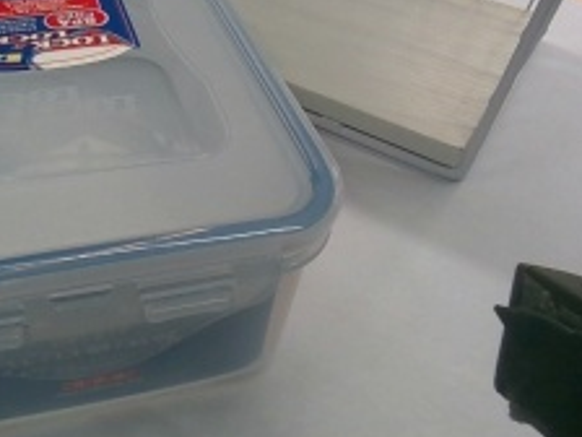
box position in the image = (x=45, y=139)
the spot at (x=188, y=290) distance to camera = 120 mm
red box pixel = Red box not found
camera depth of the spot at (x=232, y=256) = 120 mm
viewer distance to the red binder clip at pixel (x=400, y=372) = Red binder clip not found
